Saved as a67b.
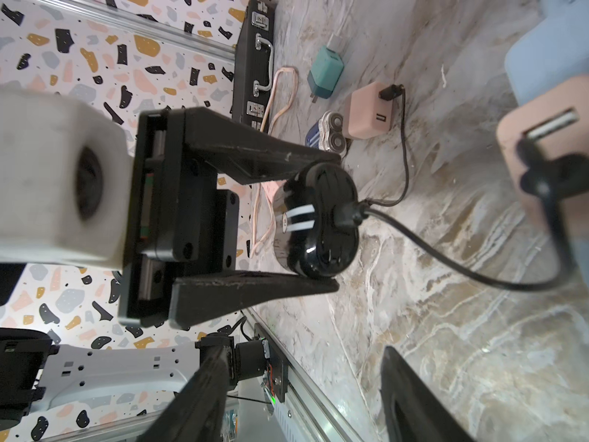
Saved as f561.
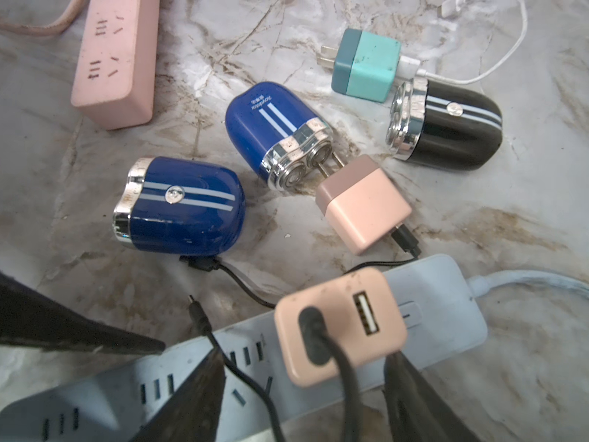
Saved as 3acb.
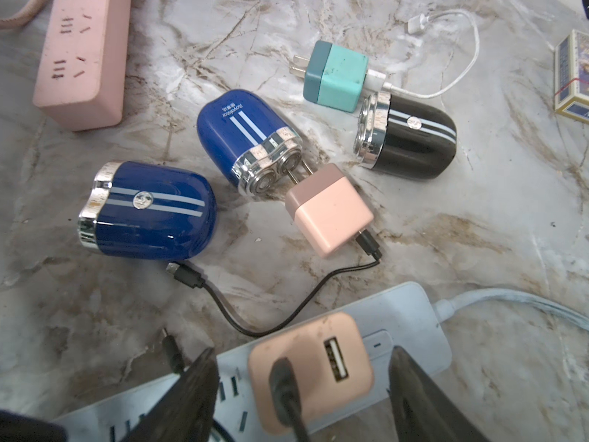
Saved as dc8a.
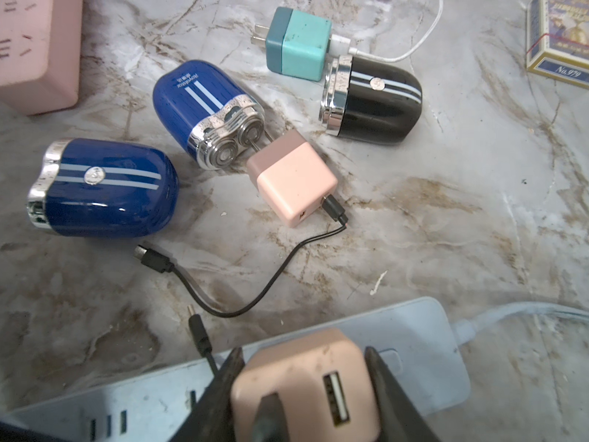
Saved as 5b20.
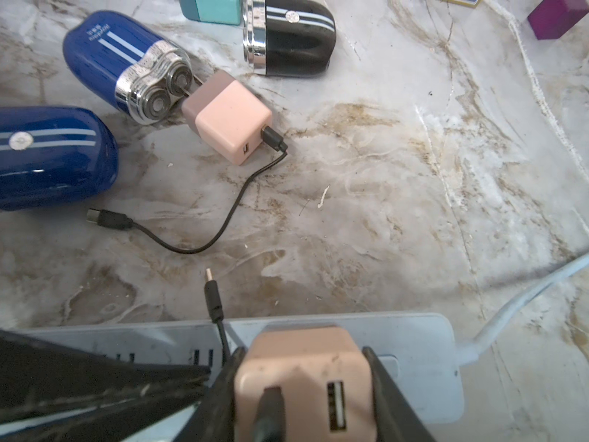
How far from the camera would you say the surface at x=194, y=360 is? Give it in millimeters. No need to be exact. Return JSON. {"answer_mm": 109}
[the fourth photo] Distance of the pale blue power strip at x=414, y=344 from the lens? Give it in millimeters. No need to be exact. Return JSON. {"answer_mm": 137}
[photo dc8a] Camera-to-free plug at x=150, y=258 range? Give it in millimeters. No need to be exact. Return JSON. {"answer_mm": 154}
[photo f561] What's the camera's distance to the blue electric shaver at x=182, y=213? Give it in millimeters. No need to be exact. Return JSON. {"answer_mm": 139}
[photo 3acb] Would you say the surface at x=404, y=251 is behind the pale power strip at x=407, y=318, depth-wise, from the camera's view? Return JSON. {"answer": true}
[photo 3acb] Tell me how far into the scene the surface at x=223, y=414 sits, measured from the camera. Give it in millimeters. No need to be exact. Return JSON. {"answer_mm": 115}
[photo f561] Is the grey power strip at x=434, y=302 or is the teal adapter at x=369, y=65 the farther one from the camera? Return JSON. {"answer": "teal adapter"}
